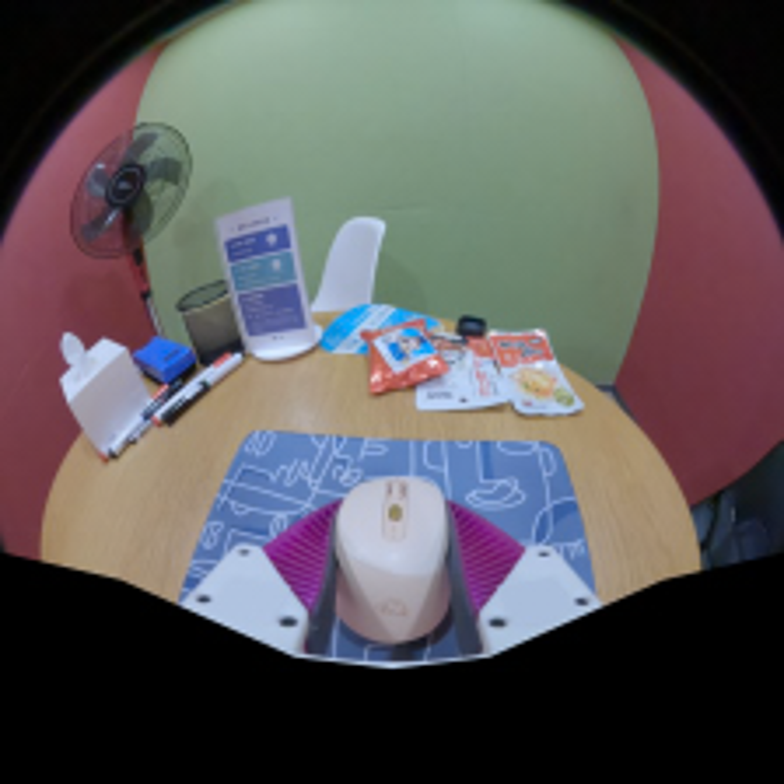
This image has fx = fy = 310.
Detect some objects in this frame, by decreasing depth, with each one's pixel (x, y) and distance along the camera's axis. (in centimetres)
1. white plastic chair: [348, 278], 79.2 cm
2. marker pen: [229, 362], 36.4 cm
3. black mesh pen holder: [208, 313], 35.1 cm
4. marker pen: [218, 372], 34.9 cm
5. orange snack packet: [400, 355], 33.4 cm
6. blue box: [162, 358], 33.4 cm
7. white sign stand: [257, 246], 30.7 cm
8. blue desk mat: [274, 477], 23.9 cm

